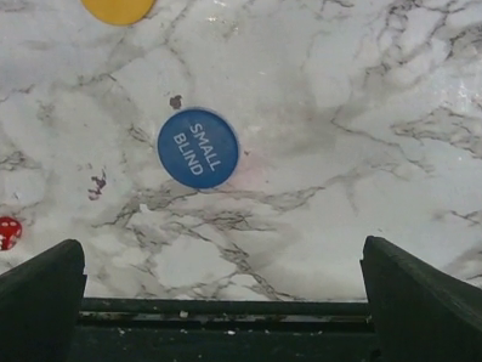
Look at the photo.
How much distance separates the camera from the blue disc at column 197, row 148?
Approx. 28.0 cm

In this image, is the blue disc at column 197, row 148 narrower than 3 cm?
No

